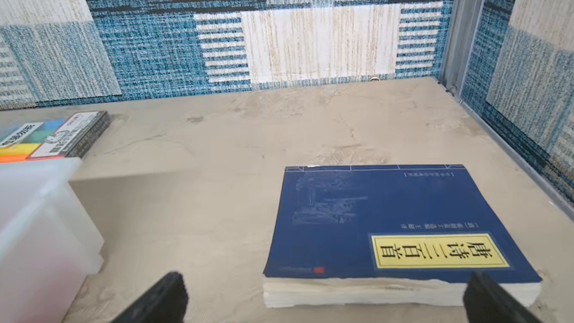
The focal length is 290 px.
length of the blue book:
18.6 centimetres
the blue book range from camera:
24.1 centimetres
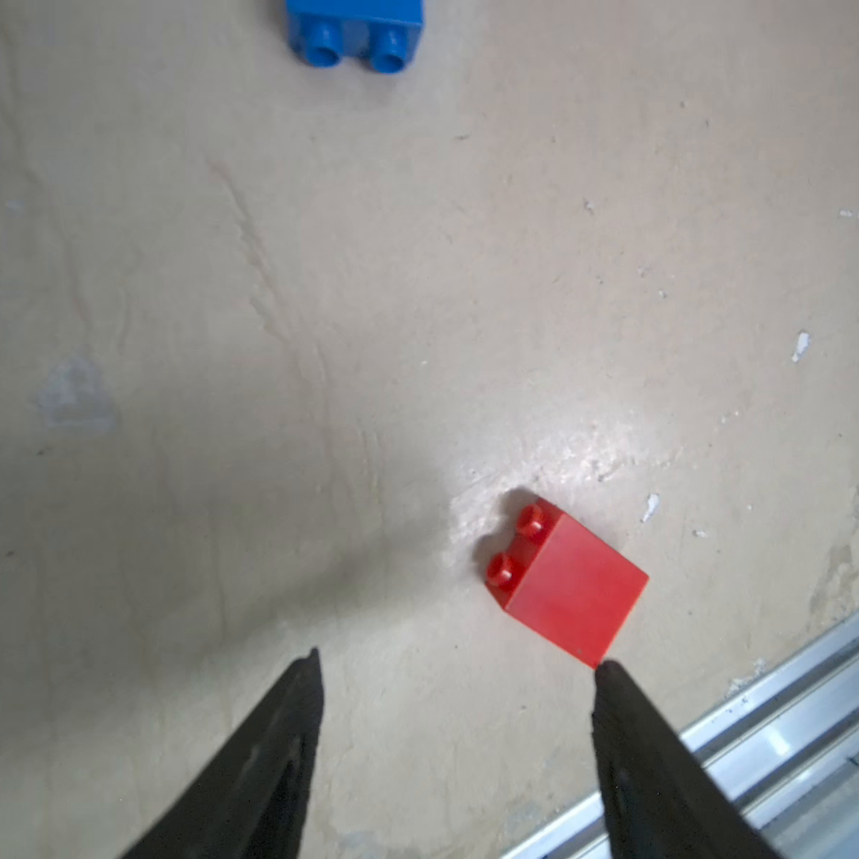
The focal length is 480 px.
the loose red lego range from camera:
14.1 centimetres
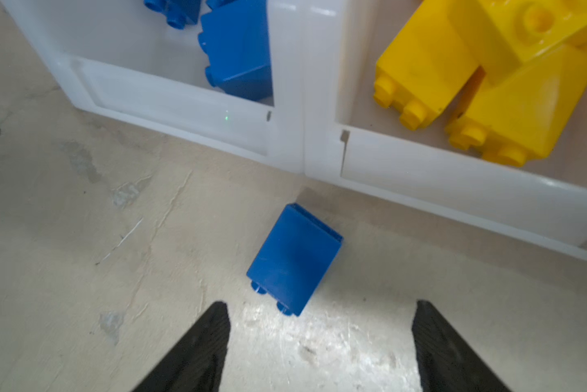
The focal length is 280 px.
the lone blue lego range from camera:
13.2 centimetres
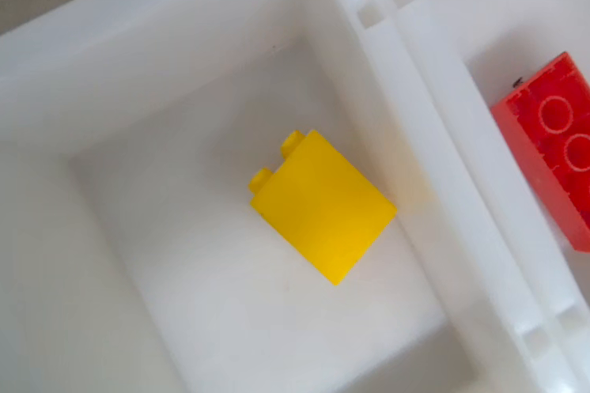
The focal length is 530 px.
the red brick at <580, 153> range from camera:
19.9 centimetres
